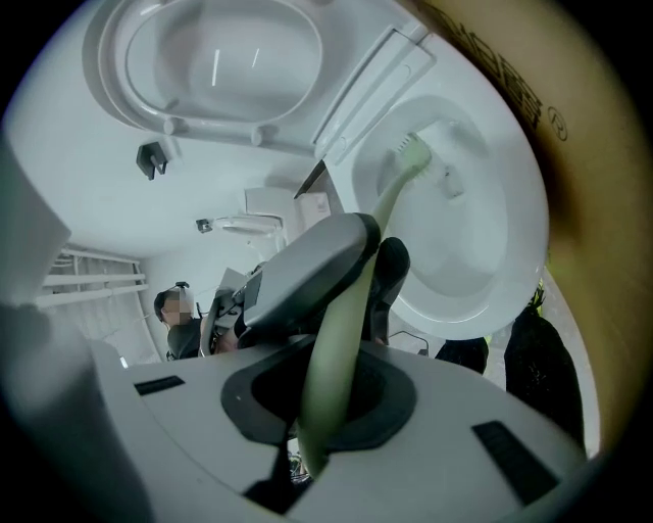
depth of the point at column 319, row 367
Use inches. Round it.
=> 3 in
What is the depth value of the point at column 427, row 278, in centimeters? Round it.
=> 33 cm
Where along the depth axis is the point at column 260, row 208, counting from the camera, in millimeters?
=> 937 mm
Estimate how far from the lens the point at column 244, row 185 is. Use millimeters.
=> 1083 mm
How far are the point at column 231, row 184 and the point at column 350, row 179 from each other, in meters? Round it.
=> 1.10 m
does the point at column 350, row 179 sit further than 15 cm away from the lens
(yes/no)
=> Yes
